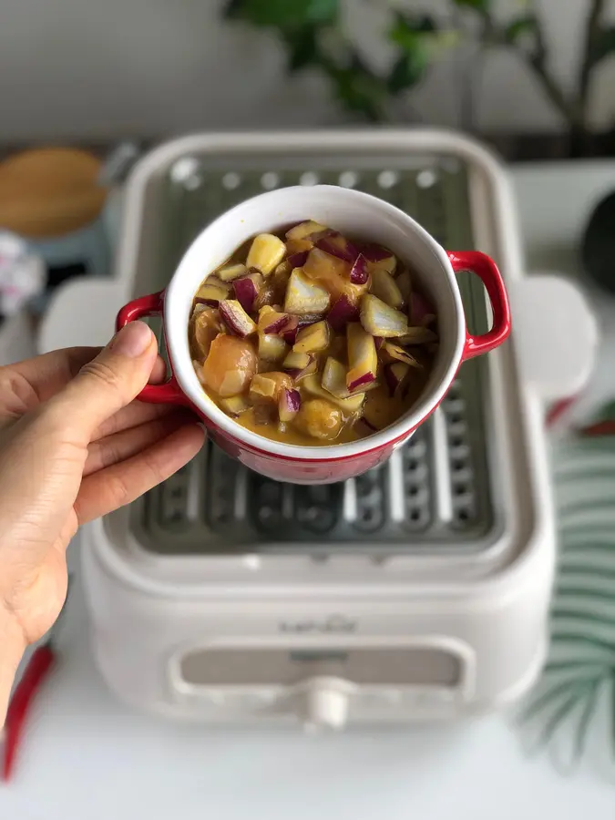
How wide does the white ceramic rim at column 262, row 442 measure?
12.8 cm.
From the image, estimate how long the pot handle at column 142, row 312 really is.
4.9 cm.
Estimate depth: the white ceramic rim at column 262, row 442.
52.4 cm.
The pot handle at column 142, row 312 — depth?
56.8 cm.
